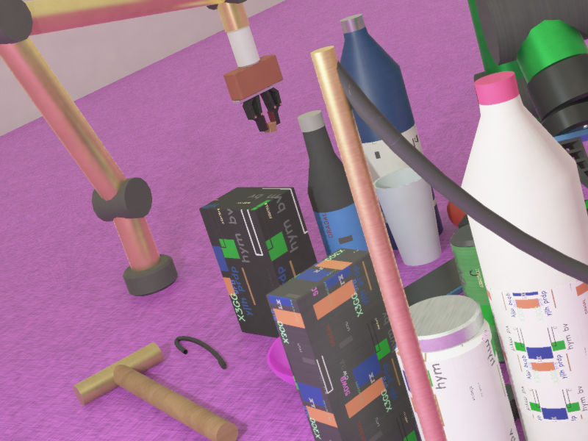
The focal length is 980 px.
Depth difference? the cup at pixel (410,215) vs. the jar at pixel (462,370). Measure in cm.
approximately 46.6 cm

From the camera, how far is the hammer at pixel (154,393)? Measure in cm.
approximately 107.6 cm

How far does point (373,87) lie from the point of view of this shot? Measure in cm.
approximately 124.4 cm

